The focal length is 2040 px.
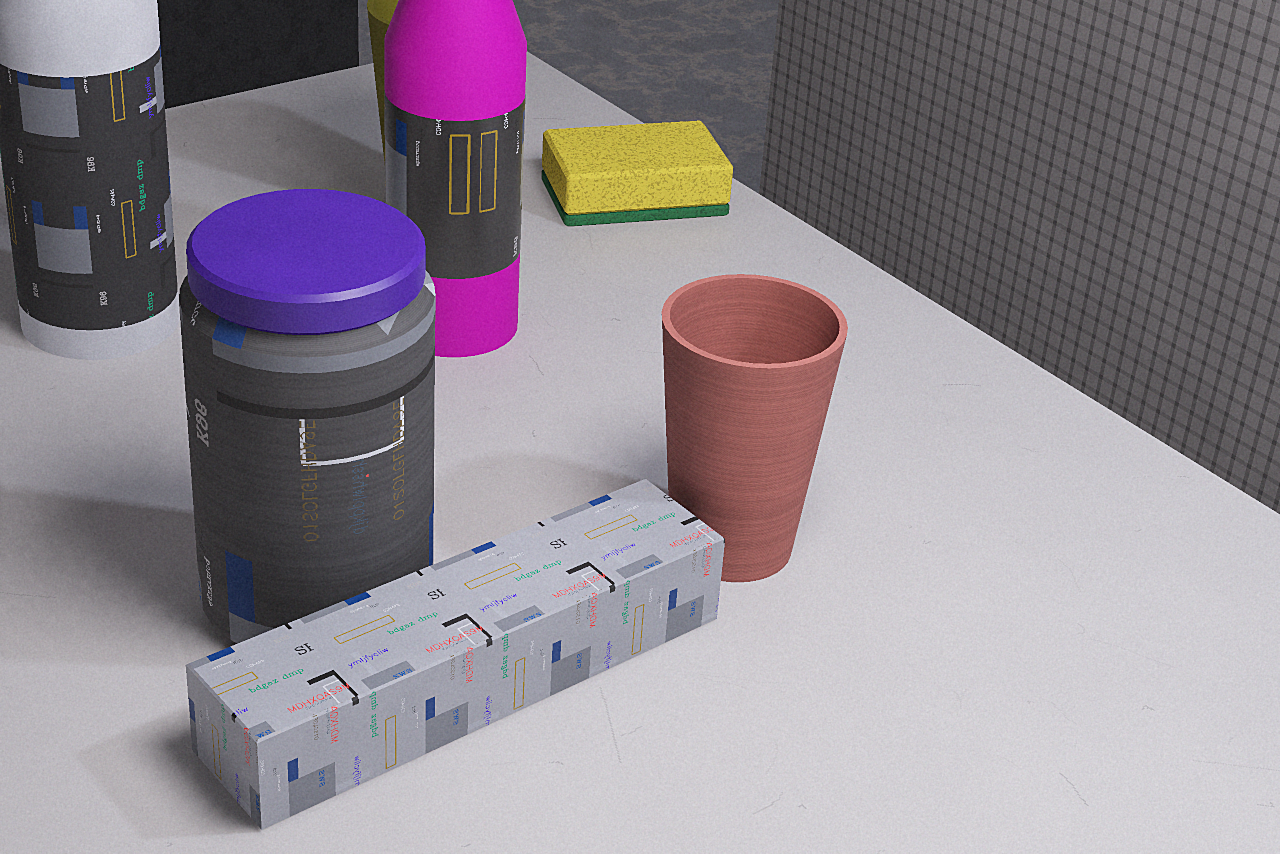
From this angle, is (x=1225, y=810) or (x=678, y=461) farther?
(x=678, y=461)

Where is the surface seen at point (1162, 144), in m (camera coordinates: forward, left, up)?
(1.142, -0.292, 0.158)

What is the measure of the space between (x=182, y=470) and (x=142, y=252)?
109 millimetres

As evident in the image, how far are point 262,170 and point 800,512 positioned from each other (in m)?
0.408

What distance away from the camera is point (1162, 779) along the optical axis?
0.707 metres

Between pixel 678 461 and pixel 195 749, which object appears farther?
pixel 678 461

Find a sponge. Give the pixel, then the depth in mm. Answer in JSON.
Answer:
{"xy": [635, 173], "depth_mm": 1018}

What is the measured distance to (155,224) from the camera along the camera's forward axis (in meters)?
0.878

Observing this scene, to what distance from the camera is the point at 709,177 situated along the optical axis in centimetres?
102.9

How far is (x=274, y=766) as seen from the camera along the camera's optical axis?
25.55 inches

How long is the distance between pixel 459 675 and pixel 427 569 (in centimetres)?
4.8

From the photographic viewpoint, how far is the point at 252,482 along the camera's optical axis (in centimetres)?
68.5

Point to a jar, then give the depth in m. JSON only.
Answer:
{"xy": [307, 403], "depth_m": 0.665}

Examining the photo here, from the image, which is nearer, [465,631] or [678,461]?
[465,631]

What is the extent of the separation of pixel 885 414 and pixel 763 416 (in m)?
0.171

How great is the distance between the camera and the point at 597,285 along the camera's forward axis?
3.202ft

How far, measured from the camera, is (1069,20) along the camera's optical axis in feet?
3.842

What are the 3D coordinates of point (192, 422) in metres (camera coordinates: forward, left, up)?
(0.696, 0.152, 0.002)

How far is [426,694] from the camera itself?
680mm
